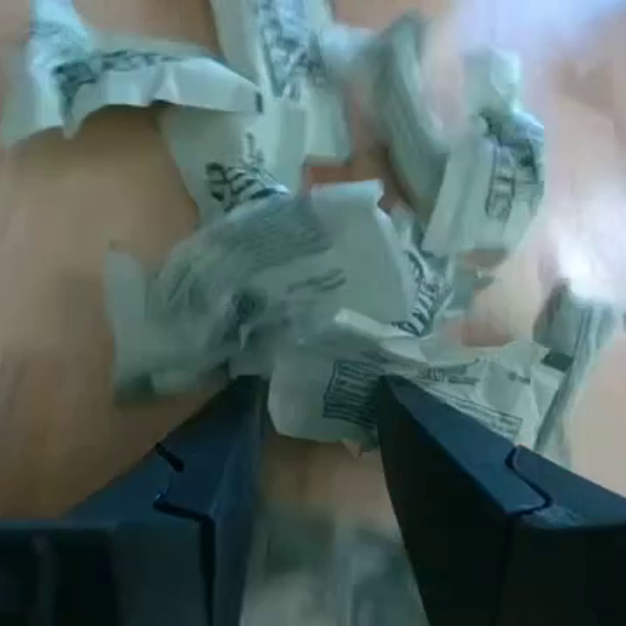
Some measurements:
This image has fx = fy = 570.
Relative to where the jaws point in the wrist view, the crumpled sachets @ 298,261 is 2.8 cm up.
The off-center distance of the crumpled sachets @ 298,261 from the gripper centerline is 0.7 cm to the left.
